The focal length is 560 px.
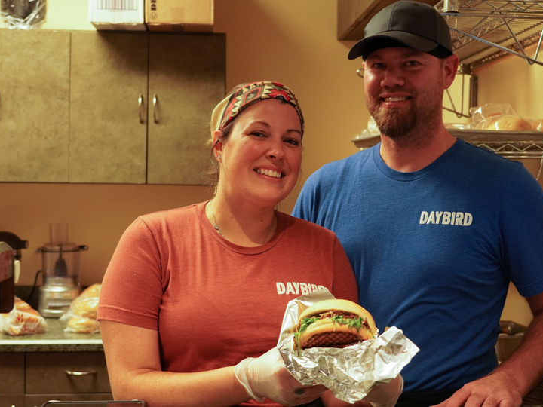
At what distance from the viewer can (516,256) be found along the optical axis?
1398 mm

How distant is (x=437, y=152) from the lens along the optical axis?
1.50 metres

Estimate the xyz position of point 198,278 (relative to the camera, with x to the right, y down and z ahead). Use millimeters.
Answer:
(-161, 166, 1245)

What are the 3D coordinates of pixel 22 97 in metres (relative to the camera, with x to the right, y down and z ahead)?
(-1.13, -0.48, 2.55)

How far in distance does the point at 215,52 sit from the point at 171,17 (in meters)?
0.25

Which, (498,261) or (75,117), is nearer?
(498,261)

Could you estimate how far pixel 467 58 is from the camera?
7.59ft

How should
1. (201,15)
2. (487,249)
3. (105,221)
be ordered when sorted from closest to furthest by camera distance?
1. (487,249)
2. (201,15)
3. (105,221)

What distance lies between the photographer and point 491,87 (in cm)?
233

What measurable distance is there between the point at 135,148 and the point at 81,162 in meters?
0.26

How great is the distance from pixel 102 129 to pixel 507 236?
1.84m

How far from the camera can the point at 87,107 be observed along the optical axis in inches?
101

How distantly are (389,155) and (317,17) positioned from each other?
159cm

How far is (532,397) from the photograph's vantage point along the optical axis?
61.4 inches

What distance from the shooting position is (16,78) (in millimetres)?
2549

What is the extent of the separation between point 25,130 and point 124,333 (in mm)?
1704

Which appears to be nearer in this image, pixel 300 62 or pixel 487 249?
pixel 487 249

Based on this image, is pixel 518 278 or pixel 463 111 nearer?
pixel 518 278

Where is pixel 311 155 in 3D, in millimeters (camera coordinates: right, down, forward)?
(207, -250, 2936)

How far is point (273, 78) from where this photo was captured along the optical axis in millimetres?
2883

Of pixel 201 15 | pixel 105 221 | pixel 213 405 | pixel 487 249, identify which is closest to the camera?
pixel 213 405

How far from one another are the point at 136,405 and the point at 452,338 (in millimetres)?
815

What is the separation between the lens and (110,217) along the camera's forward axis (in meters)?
2.88
